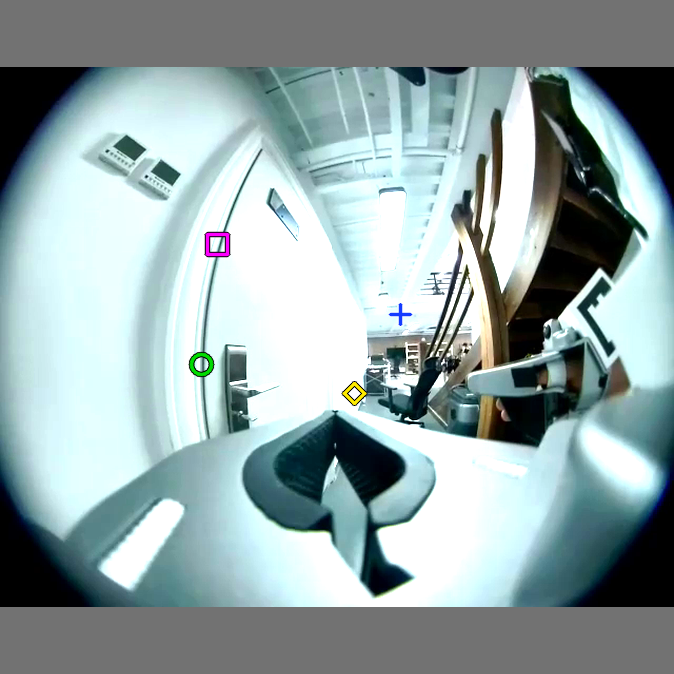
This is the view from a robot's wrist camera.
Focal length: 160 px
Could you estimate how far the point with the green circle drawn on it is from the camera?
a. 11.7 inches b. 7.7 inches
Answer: a. 11.7 inches
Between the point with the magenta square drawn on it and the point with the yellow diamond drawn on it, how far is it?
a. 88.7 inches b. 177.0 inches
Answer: a. 88.7 inches
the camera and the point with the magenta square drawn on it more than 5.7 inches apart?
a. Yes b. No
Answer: a. Yes
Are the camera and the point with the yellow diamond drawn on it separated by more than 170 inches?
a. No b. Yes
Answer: a. No
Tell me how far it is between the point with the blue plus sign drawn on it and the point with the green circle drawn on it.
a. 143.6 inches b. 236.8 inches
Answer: a. 143.6 inches
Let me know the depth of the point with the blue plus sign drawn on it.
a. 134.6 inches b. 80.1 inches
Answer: a. 134.6 inches
